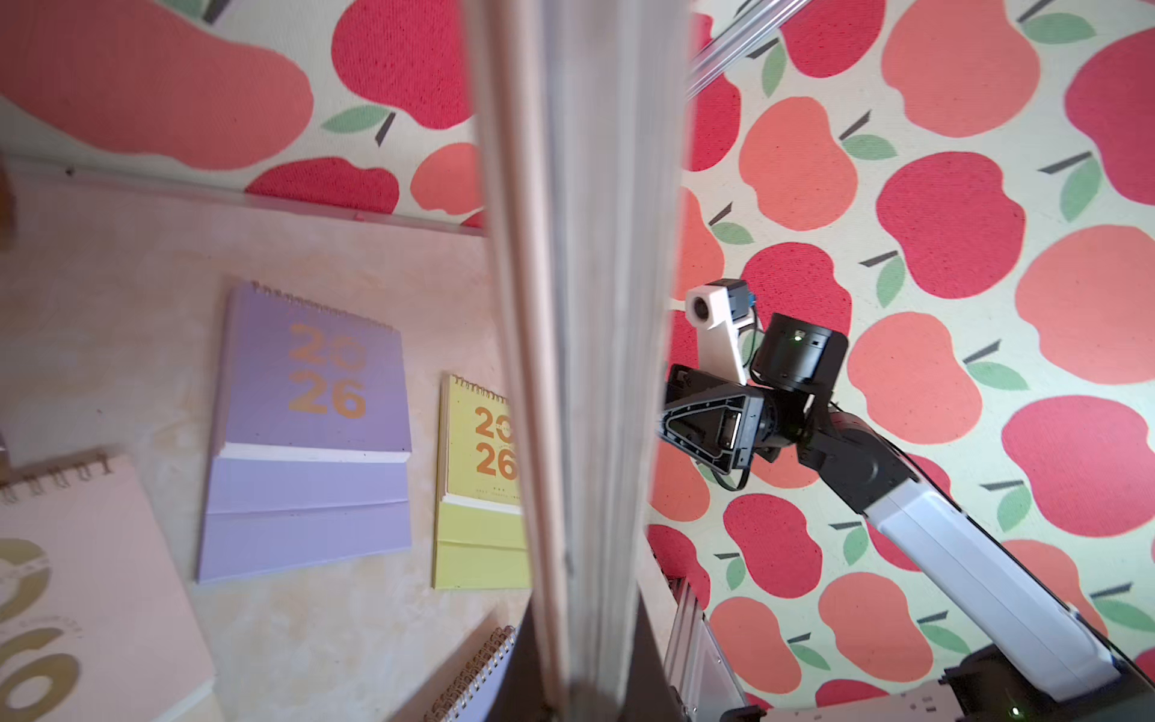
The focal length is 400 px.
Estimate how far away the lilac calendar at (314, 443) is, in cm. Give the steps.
Physical span ≈ 21.8 cm
Endpoints: (303, 566), (327, 307)
Apparent span = sqrt((327 - 303)^2 + (566 - 307)^2) = 260 px
Depth = focal length * physical span / apparent span = 400 * 21.8 / 260 = 33.5 cm
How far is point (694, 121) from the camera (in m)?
0.663
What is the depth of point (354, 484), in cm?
35.6
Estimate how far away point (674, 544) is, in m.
0.792
